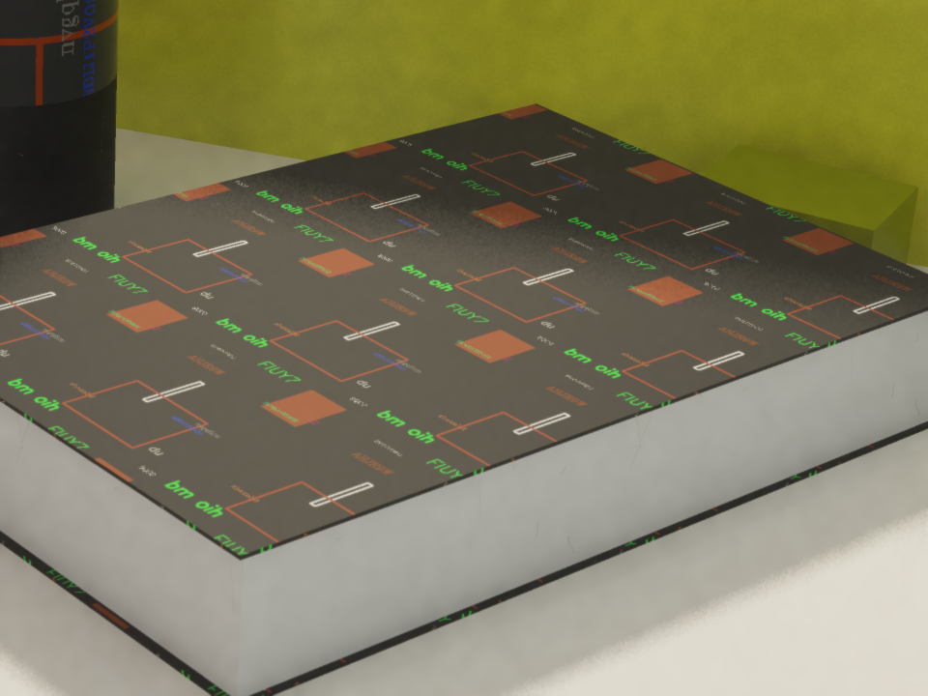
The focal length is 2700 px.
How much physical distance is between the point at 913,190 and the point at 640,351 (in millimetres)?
146

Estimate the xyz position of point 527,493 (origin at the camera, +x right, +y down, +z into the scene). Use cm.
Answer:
(1.3, 3.0, 54.9)

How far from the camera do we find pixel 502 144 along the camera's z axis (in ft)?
2.292

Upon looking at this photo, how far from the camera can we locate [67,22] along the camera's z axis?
26.67 inches

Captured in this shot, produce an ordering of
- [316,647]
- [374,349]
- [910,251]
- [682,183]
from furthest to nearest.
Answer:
[910,251]
[682,183]
[374,349]
[316,647]

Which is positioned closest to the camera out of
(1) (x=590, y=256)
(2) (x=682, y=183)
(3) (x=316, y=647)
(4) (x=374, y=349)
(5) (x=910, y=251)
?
(3) (x=316, y=647)

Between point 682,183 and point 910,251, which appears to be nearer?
point 682,183

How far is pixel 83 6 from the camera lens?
679 mm

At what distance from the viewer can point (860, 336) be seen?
61.1 cm

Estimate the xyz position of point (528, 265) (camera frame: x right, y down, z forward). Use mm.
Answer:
(15, -19, 628)

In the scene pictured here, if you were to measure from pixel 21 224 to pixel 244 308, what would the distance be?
0.399 ft

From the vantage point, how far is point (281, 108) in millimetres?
767

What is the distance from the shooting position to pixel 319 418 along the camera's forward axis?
0.549 meters

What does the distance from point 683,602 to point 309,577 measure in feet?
0.291

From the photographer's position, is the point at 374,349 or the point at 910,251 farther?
the point at 910,251

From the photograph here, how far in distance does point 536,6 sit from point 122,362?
215mm

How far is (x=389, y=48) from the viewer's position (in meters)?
0.750

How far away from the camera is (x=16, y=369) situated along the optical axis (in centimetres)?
55.8

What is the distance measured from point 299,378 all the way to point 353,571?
0.192 feet

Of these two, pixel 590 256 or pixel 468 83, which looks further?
pixel 468 83

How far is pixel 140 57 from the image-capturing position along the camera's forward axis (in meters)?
0.772

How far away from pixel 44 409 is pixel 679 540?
0.460 ft

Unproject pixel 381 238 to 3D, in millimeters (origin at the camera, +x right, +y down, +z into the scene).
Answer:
(-20, -26, 636)
